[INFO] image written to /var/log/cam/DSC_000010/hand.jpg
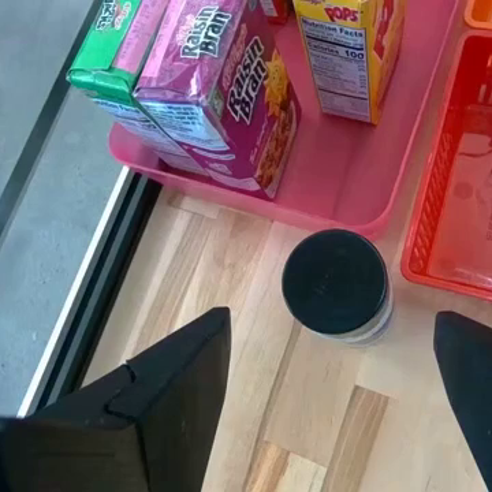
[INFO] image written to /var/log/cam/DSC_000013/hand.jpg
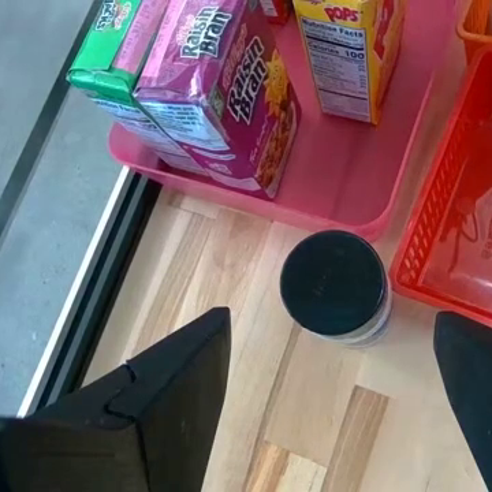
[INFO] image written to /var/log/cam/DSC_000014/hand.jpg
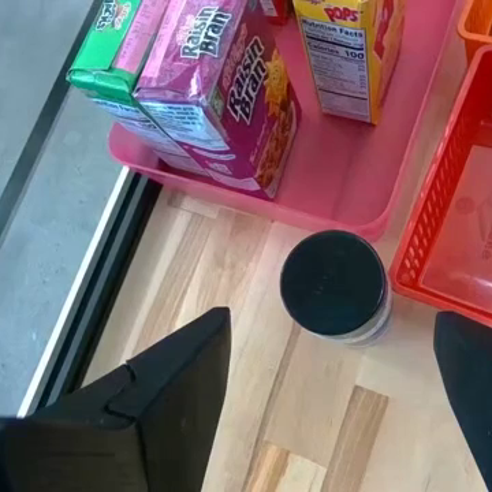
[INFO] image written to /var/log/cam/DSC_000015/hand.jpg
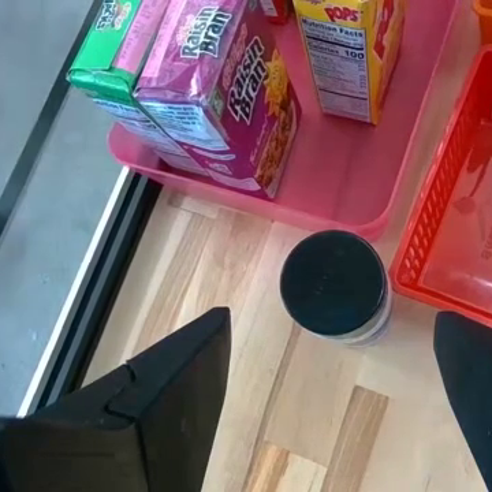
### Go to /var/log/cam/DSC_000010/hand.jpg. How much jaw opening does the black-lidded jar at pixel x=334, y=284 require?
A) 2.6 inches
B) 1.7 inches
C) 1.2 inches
B) 1.7 inches

